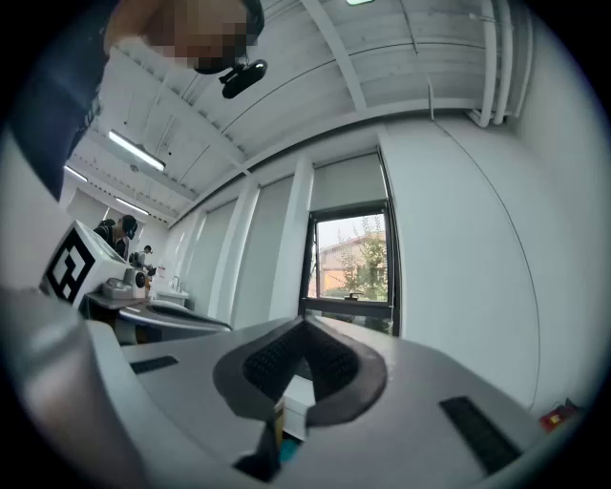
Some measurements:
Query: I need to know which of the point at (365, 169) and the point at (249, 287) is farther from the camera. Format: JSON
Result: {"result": "point at (249, 287)"}
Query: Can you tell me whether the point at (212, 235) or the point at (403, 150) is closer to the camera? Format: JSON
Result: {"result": "point at (403, 150)"}
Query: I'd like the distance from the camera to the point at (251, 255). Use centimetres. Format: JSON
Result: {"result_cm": 159}
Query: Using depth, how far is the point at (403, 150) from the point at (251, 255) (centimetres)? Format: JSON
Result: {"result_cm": 177}
